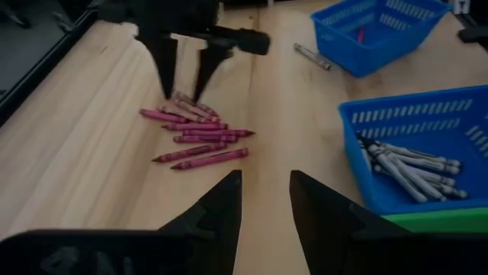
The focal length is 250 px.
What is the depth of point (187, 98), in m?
0.361
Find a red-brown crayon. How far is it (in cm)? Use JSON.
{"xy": [177, 126], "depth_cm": 32.4}
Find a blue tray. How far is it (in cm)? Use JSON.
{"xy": [432, 122], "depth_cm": 25.8}
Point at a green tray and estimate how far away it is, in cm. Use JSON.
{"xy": [467, 221], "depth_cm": 17.2}
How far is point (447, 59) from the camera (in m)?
0.344
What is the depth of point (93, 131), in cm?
34.7
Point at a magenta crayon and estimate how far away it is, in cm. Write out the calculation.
Location: (241, 153)
Opposite edges: (173, 168), (247, 151)
Size in pixels = √((247 - 173)² + (168 - 151)²) = 76 px
Actual size ≈ 8.8 cm
Depth = focal length · actual size / size in pixels = 250 · 8.8 / 76 = 28.9 cm
